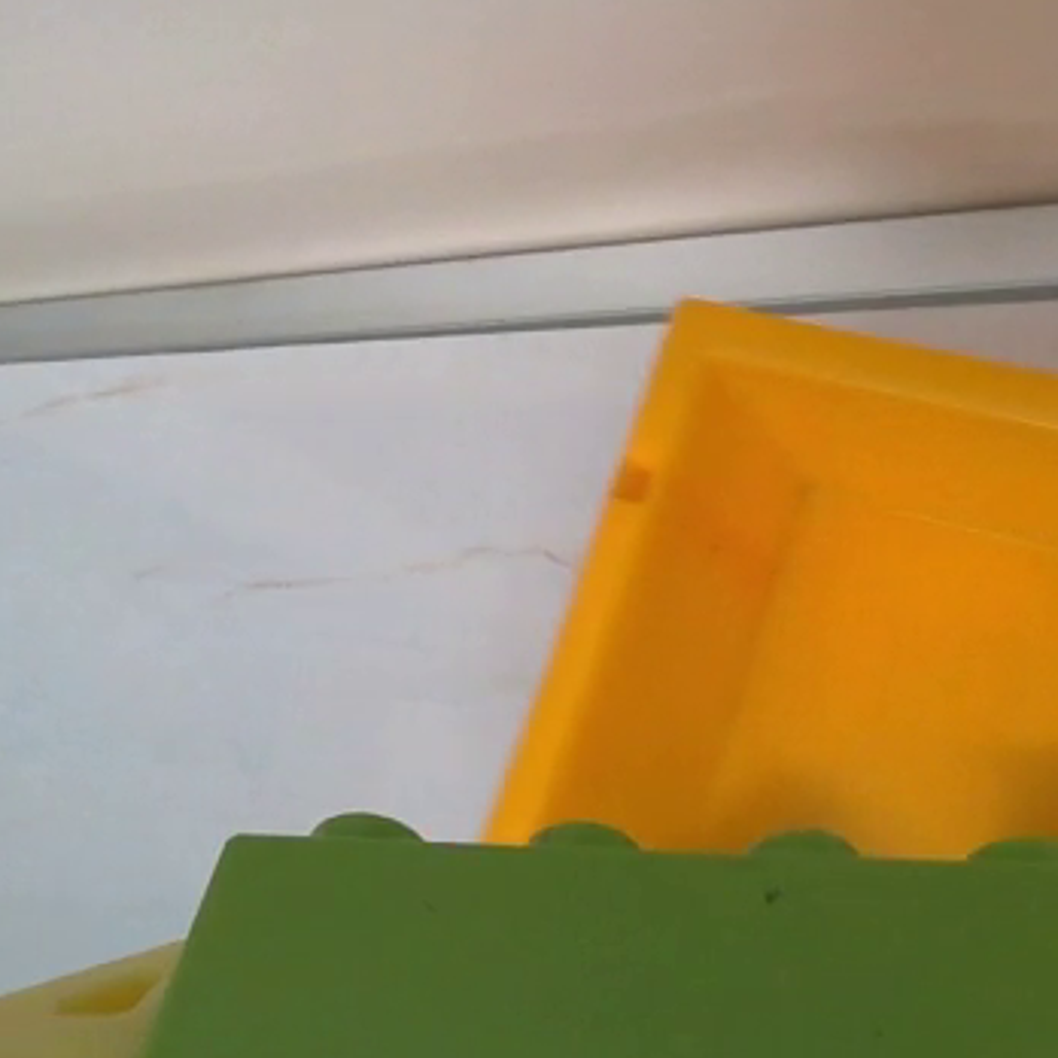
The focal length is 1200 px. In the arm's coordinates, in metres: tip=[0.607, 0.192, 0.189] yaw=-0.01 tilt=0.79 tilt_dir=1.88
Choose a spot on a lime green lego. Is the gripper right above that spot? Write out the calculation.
Lime green lego: at (706, 1035)
Spot straight below the gripper: (686, 1001)
Offset right in the picture ≈ 0.010 m
Offset up in the picture ≈ 0.000 m
Picture right, in the arm's axes = (cos(yaw), sin(yaw)) = (cos(-0.01), sin(-0.01)) = (1.000, -0.010)
Picture up, in the arm's axes = (-sin(yaw), cos(yaw)) = (0.010, 1.000)
Move = offset right · picture right + offset up · picture up = 0.010 · (1.000, -0.010) + 0.000 · (0.010, 1.000) = (0.010, 0.000) m
New position = tip + move = (0.607, 0.192) + (0.010, 0.000) = (0.617, 0.192) m
Length of the move = √(0.010² + 0.000²) = 0.010 m
Lined up (within 0.02 m)? 0.010 < 0.02, so yes
